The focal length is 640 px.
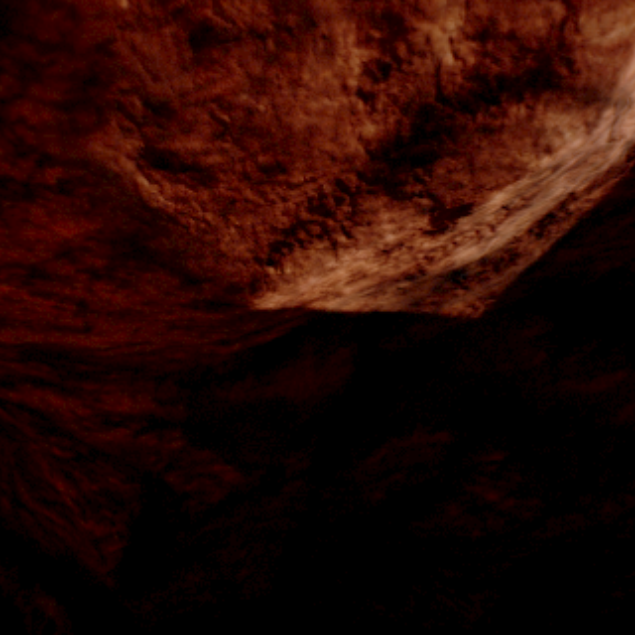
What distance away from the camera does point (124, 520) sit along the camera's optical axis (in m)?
4.77

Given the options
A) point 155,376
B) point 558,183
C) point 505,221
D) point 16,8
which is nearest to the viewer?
point 16,8

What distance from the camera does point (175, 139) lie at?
214cm

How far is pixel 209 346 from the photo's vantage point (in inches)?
137

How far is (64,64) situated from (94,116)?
20 cm

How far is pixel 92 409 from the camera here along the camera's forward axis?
4.00m

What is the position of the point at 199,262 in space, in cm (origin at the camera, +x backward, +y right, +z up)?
(-265, -51, 24)

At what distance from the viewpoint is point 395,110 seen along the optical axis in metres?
2.27

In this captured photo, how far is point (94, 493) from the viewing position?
4648mm

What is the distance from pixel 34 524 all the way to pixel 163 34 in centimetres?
472

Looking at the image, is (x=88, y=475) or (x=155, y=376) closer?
(x=155, y=376)

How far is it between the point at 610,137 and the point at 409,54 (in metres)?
1.11

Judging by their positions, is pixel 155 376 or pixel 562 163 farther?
pixel 155 376

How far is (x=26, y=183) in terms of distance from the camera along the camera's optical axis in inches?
89.2

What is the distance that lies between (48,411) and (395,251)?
8.49 ft

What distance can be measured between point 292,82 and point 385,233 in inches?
35.6

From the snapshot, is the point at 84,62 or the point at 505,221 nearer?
the point at 84,62

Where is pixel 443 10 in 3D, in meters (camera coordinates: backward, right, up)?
(-2.01, 0.40, 1.00)

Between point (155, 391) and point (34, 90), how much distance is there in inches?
90.3

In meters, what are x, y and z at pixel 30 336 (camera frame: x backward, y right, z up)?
(-3.22, -1.52, -0.10)

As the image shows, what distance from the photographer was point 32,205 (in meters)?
2.36

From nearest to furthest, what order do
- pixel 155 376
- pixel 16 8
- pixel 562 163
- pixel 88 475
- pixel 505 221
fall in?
pixel 16 8 < pixel 562 163 < pixel 505 221 < pixel 155 376 < pixel 88 475

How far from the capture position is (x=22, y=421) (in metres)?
4.33
